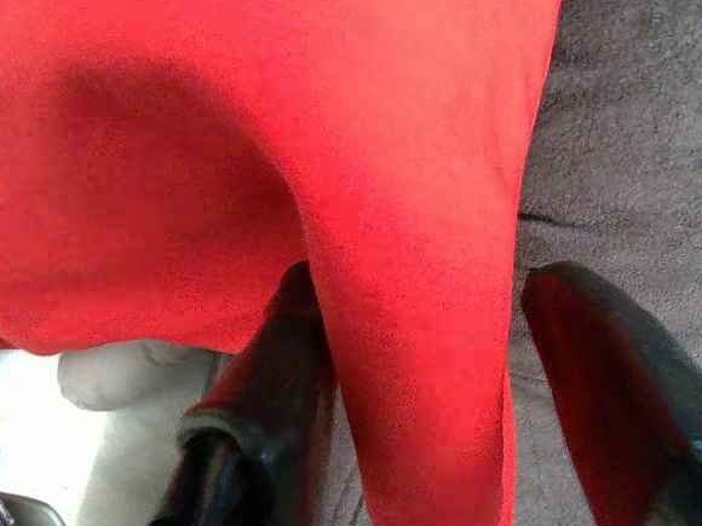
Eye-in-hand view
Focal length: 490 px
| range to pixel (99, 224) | 10.1 cm |
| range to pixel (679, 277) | 11.4 cm |
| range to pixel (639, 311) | 7.2 cm |
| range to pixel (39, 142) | 8.8 cm |
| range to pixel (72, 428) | 51.3 cm |
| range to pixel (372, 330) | 6.4 cm |
